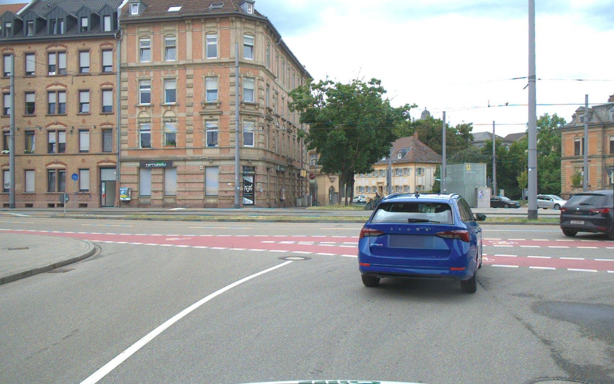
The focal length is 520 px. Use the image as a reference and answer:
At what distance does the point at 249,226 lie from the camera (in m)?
22.3

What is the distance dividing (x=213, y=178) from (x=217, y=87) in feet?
23.8

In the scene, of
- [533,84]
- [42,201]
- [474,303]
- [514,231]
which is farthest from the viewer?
[42,201]

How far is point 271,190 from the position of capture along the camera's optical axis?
47.2m

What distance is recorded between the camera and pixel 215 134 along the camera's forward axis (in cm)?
4353

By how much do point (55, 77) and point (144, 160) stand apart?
11.1 m

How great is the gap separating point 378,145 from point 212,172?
19406mm

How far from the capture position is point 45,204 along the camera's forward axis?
4589 centimetres

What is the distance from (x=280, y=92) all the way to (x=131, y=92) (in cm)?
1468

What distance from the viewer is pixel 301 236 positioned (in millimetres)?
17274

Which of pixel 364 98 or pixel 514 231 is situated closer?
pixel 514 231

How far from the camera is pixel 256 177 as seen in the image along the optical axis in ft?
144

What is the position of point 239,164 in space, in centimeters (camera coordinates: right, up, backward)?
(-600, 194, -4264)

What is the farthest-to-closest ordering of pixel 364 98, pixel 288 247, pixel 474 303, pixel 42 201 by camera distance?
pixel 42 201 > pixel 364 98 > pixel 288 247 > pixel 474 303

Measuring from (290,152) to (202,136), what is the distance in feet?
47.8

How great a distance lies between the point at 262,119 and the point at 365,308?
38.6 metres

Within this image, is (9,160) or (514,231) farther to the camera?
(9,160)

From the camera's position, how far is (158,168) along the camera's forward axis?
145ft

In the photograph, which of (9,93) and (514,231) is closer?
(514,231)

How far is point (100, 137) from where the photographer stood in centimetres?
4505

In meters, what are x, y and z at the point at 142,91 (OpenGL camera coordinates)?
(-14.71, 8.03, -44.68)

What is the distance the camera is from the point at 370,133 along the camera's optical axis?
136 feet

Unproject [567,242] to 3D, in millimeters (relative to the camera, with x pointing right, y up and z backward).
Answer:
(7307, -1443, -14758)
